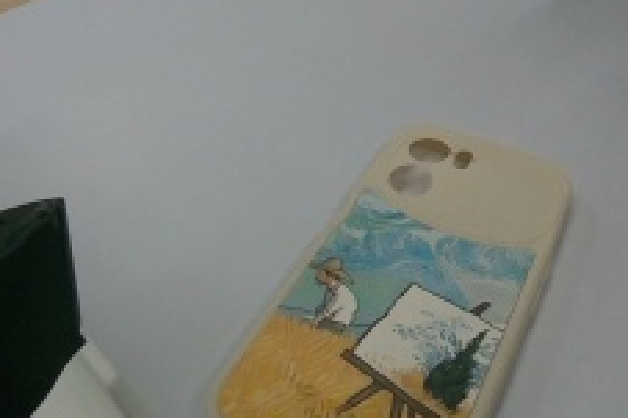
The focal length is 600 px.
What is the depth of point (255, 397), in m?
0.198
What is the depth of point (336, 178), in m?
0.281
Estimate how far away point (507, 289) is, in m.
0.232
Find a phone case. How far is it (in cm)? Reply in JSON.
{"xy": [358, 391], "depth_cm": 19.4}
